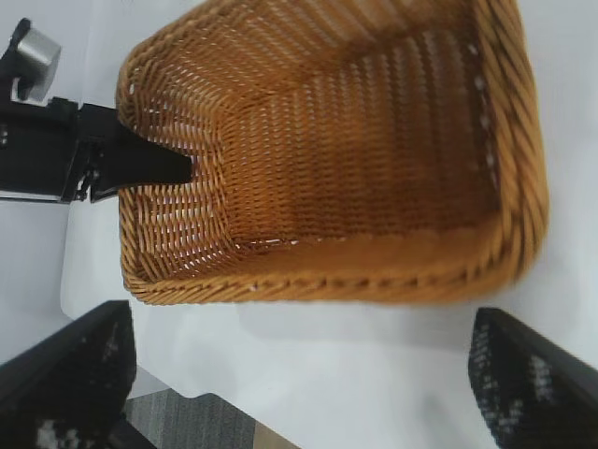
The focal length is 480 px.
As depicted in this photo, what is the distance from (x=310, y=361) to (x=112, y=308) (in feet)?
1.066

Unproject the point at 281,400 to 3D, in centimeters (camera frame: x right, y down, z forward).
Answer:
(-1.4, 16.8, 43.3)

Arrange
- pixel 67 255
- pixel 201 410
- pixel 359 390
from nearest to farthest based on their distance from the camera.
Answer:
1. pixel 359 390
2. pixel 67 255
3. pixel 201 410

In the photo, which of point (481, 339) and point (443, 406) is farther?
point (443, 406)

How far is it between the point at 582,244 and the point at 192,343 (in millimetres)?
395

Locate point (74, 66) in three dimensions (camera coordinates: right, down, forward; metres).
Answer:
(-0.322, -0.213, 0.701)

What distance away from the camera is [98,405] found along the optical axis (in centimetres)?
10.3

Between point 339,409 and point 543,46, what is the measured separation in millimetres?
299

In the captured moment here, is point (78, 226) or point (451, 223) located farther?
point (78, 226)

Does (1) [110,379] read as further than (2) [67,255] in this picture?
No

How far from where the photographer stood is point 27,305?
73.6 cm

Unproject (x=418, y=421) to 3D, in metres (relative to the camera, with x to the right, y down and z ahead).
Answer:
(0.086, 0.148, 0.345)

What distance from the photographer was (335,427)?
15.47 inches

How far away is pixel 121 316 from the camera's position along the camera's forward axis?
11.2 centimetres

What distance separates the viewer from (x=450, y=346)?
330 millimetres

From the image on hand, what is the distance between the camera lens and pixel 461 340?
0.323m

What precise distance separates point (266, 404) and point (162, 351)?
0.171 metres

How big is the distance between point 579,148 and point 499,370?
21.4 centimetres

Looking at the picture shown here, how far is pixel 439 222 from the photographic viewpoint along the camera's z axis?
11.60 inches

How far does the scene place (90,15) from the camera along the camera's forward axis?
708 millimetres

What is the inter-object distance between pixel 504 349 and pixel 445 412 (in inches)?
10.15

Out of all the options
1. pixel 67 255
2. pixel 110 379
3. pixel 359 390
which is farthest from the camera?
pixel 67 255

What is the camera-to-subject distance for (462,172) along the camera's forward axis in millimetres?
285
